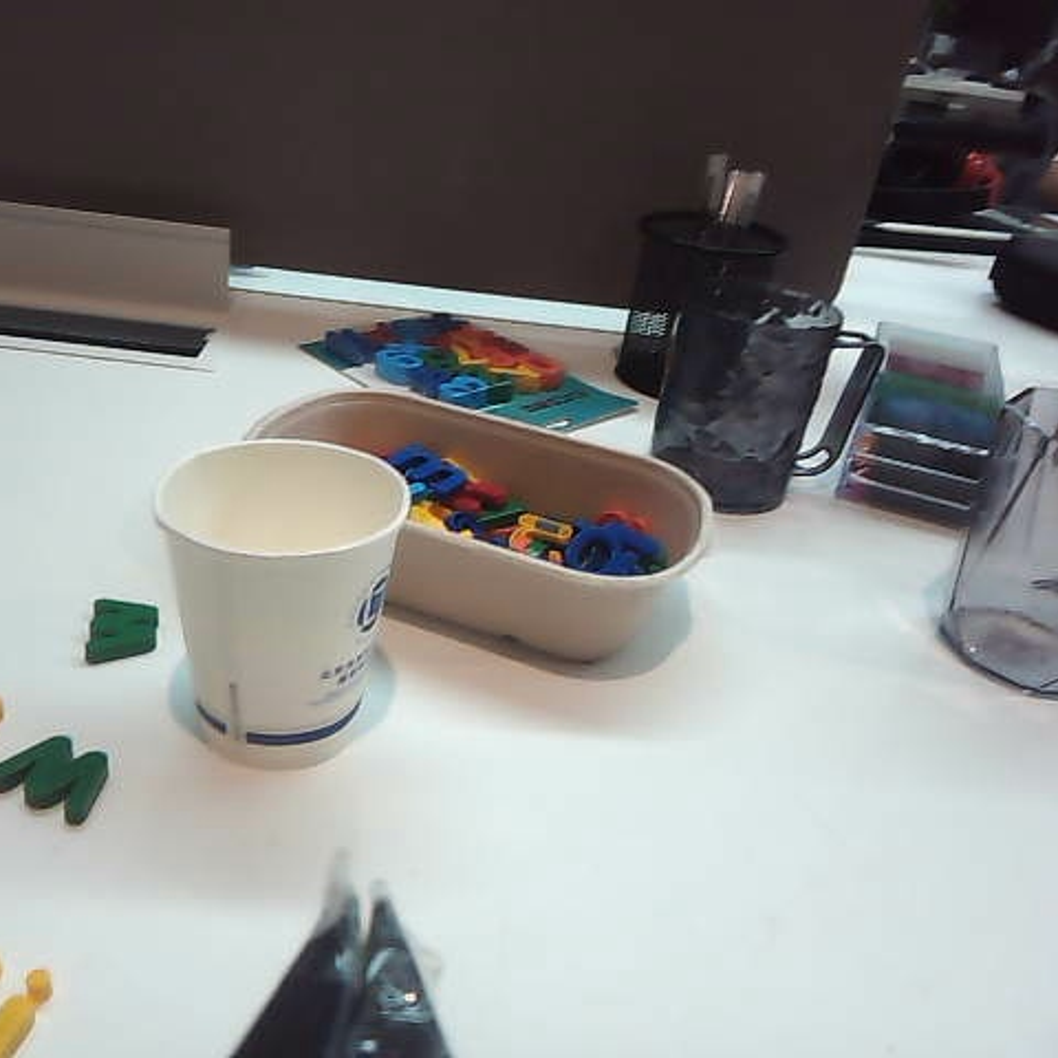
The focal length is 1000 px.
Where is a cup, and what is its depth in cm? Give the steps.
Position in the image: (281, 527)
Edge pixels: (283, 439), (283, 765)
Size in pixels = 765 - 439 = 326 px
Real size ≈ 10.3 cm
Depth = focal length * real size / size in pixels = 1000 * 10.3 / 326 = 31.6 cm
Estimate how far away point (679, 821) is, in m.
0.315
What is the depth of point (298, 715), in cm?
30.4
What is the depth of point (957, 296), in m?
0.947
